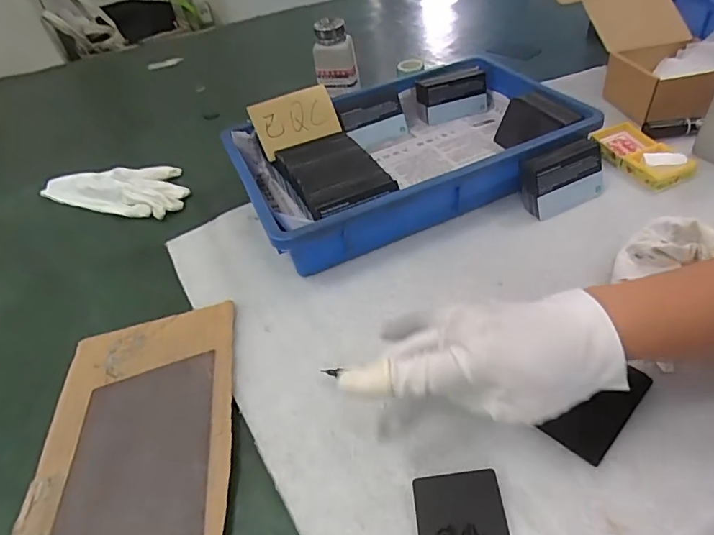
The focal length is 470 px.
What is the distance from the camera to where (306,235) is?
0.407 meters

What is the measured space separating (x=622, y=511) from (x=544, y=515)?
4.7cm

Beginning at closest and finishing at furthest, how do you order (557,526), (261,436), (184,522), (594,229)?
1. (557,526)
2. (184,522)
3. (261,436)
4. (594,229)

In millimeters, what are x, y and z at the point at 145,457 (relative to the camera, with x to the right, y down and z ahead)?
(-145, 131, 340)

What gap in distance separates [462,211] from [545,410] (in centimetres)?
26.8

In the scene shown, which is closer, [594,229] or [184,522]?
[184,522]

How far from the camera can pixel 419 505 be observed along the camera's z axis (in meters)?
0.289

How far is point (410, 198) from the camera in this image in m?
0.436

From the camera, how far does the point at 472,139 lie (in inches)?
22.96

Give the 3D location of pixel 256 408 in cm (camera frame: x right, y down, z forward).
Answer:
(-7.4, 10.6, 36.3)

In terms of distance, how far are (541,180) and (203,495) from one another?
15.28 inches

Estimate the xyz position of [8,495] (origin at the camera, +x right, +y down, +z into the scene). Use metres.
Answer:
(-0.234, 0.155, 0.343)

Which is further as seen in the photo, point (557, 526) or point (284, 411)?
point (284, 411)

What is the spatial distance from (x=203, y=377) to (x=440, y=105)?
44.5cm

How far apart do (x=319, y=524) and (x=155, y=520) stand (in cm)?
10.4

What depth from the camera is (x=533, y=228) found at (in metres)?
0.463

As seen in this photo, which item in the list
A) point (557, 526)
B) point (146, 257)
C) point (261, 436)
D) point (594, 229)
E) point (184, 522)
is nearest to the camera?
point (557, 526)

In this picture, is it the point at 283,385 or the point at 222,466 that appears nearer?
the point at 222,466

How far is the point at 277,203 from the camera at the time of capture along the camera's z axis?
55.8 centimetres

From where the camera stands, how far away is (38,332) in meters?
0.459

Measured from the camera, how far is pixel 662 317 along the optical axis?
0.853 ft

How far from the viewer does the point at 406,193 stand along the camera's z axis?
0.432 m

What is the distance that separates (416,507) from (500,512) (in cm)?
5.1
